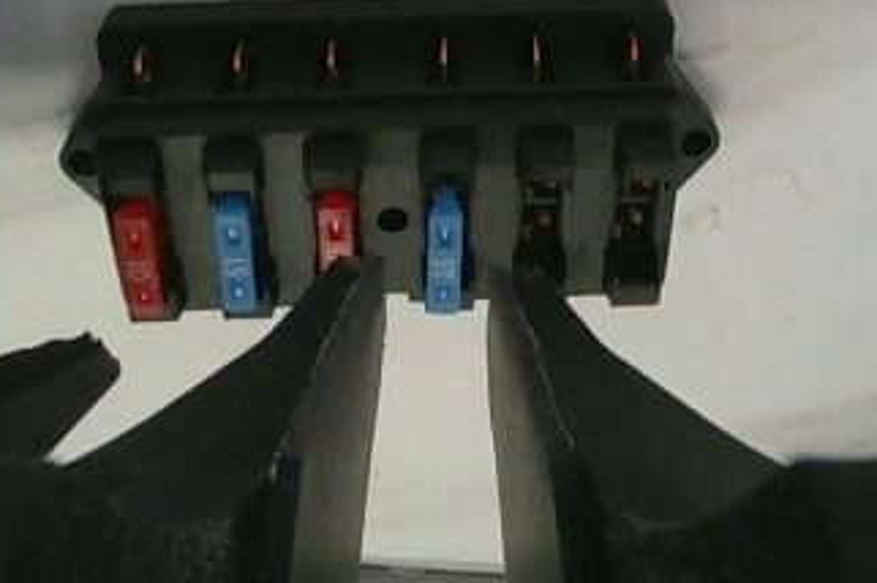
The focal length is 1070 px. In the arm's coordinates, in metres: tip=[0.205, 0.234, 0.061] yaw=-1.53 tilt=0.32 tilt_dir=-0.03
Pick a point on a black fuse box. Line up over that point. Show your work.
Black fuse box: at (388, 151)
Going straight down, the gripper lands at: (414, 202)
Error right in the picture ≈ -0.005 m
Error up in the picture ≈ 0.007 m
Picture right, in the arm's axes = (cos(yaw), sin(yaw)) = (cos(-1.53), sin(-1.53)) = (0.041, -0.999)
Picture up, in the arm's axes = (-sin(yaw), cos(yaw)) = (0.999, 0.041)
Move = error right * picture right + error up * picture up = -0.005 * (0.041, -0.999) + 0.007 * (0.999, 0.041) = (0.007, 0.005) m
Target = tip + move = (0.205, 0.234) + (0.007, 0.005) = (0.212, 0.239) m
Distance to move = sqrt(0.007^2 + 0.005^2) = 0.009 m
Lined up already (within 0.02 m)? 0.009 < 0.02, so yes
